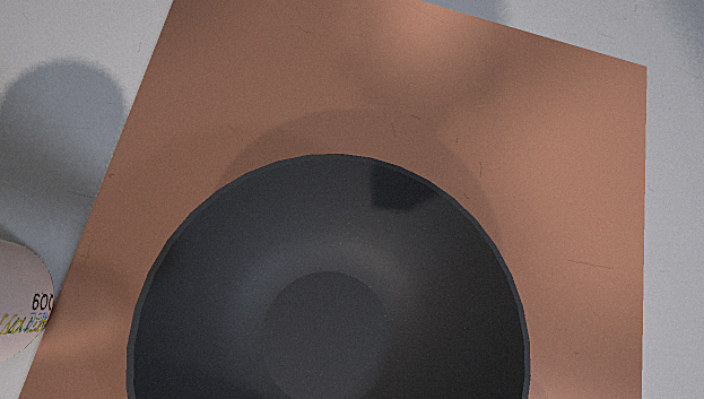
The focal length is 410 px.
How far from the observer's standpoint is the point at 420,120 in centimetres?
29.0

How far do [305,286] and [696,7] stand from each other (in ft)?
1.33

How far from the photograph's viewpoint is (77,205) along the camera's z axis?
23.8 cm

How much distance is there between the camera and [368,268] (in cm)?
25.0

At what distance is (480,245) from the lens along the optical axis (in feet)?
0.70

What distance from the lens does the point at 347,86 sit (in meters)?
0.29

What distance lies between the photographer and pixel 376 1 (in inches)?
12.24

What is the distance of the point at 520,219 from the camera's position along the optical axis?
0.28 meters

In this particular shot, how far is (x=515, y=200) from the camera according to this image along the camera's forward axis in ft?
0.94

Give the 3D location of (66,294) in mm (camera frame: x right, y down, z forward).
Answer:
(-160, 53, 222)

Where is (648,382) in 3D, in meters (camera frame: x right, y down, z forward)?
(0.191, 0.119, 0.268)

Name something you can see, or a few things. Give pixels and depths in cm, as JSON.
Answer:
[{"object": "bowl", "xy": [322, 323], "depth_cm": 23.8}]
